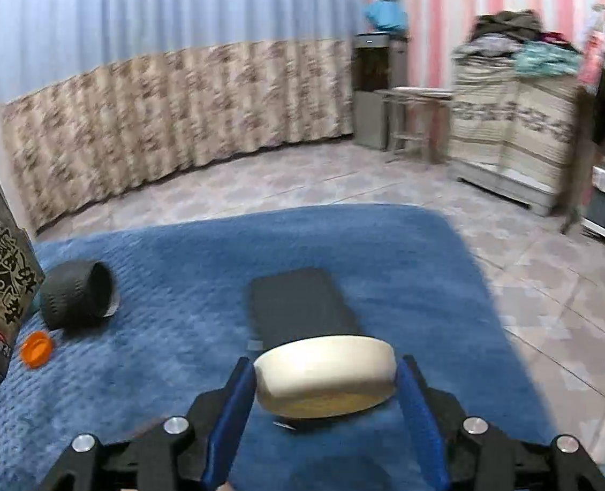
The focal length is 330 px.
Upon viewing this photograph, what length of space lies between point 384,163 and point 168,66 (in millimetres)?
1733

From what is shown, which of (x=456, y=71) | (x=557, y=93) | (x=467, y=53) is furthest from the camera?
(x=456, y=71)

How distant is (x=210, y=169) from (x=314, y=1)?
5.525 feet

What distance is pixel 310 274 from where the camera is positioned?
306 millimetres

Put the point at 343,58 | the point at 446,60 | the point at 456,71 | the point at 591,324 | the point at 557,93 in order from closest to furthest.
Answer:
the point at 591,324 < the point at 557,93 < the point at 456,71 < the point at 446,60 < the point at 343,58

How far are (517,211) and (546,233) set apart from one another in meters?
0.27

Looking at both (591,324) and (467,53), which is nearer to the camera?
(591,324)

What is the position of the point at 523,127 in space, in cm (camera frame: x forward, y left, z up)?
(145.7, -120.8, 69.8)

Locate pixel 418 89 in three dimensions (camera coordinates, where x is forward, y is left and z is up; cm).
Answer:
(217.3, -84.5, 119.0)

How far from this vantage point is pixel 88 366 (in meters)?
0.24

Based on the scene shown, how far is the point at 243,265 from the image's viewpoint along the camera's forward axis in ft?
1.12

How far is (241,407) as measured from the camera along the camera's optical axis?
8.8 cm

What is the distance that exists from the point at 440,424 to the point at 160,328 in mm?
267

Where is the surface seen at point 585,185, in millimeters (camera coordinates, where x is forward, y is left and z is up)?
(1414, -1673, 413)

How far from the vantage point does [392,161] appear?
2.39 meters

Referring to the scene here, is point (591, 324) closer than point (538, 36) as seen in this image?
Yes

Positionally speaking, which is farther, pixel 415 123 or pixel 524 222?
pixel 415 123

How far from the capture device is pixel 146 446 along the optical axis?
60 millimetres

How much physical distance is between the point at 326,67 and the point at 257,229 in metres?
2.68

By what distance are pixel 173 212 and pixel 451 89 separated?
6.895 feet

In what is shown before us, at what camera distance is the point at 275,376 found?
111mm

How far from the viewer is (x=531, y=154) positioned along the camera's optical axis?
1482 mm

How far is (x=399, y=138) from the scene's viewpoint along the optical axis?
2.49 meters
